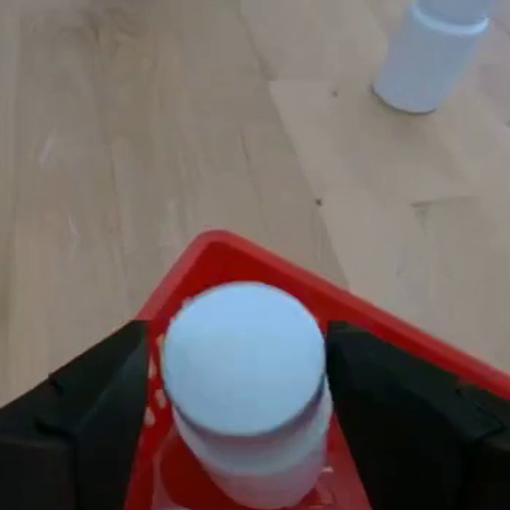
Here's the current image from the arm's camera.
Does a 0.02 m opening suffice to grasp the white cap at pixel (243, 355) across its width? no
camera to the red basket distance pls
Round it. 0.14 m
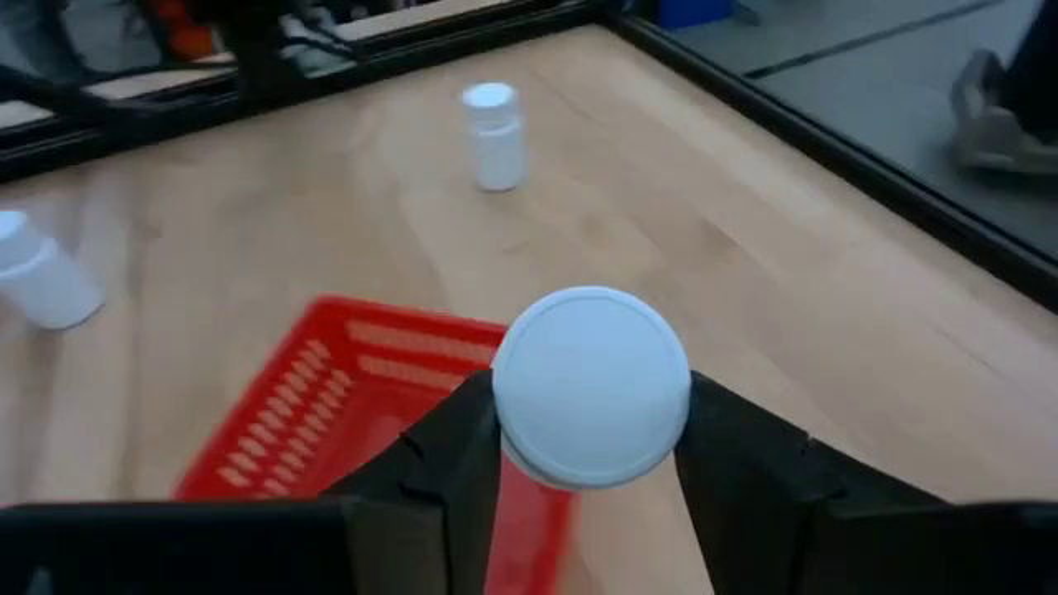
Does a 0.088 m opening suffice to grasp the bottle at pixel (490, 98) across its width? yes
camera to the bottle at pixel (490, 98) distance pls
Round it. 0.37 m
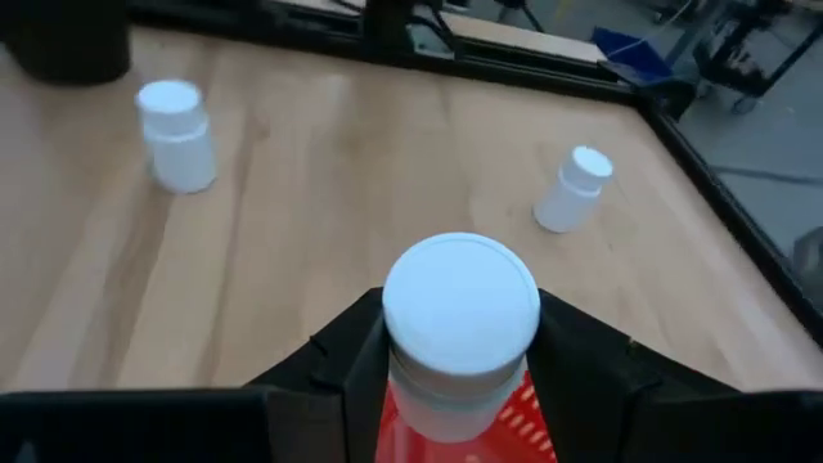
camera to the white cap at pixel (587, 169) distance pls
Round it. 0.33 m
